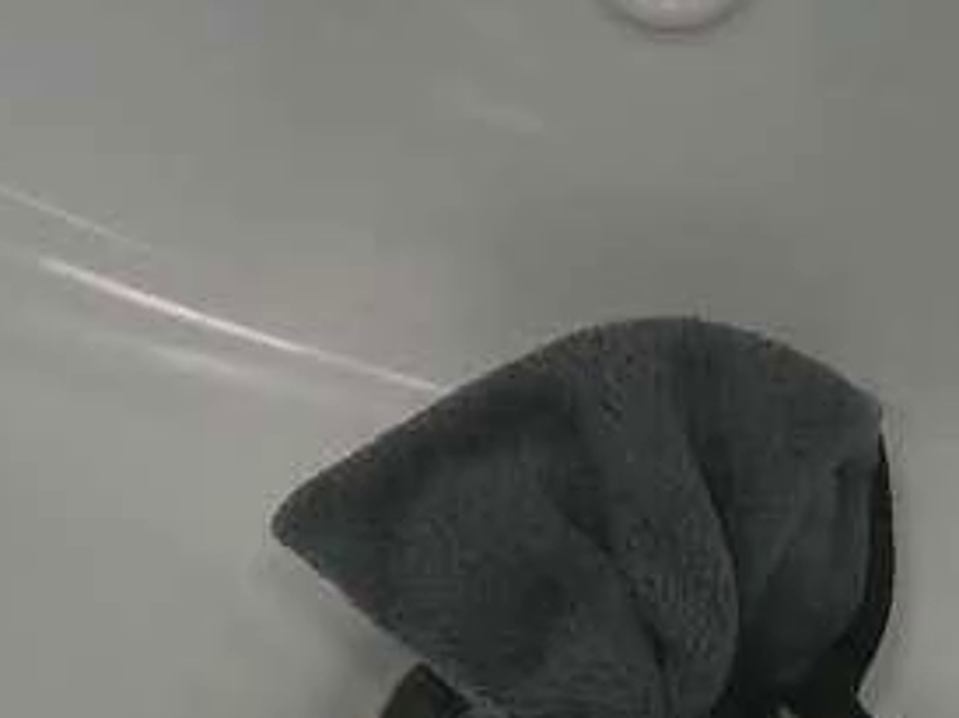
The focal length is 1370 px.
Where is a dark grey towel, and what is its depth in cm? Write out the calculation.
Pixel: (624, 520)
Edges: (412, 646), (874, 403)
Size in the image = √((874 − 412)² + (646 − 403)²) = 522 px
Actual size ≈ 7.4 cm
Distance = focal length × actual size ÷ size in the image = 1370 × 7.4 ÷ 522 = 19.4 cm
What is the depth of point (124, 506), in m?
0.238
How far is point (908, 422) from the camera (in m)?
0.218
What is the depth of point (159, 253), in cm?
23.2
